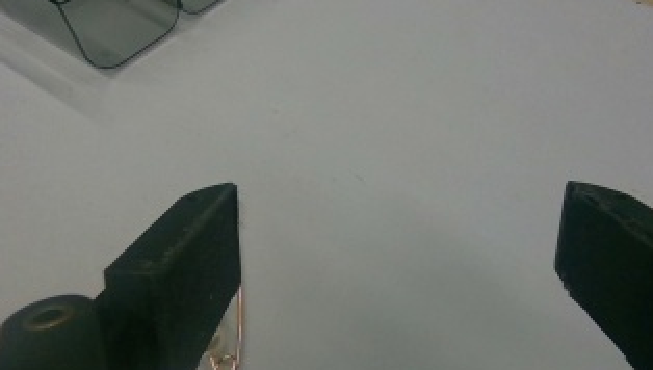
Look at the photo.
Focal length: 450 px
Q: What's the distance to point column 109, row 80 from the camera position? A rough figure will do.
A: ~25cm
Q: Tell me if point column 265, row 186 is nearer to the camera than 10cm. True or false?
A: false
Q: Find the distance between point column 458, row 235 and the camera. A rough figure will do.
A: ~20cm
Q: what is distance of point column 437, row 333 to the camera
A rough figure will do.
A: ~17cm
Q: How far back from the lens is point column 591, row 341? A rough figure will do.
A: ~17cm
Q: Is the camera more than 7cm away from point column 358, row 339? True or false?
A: true
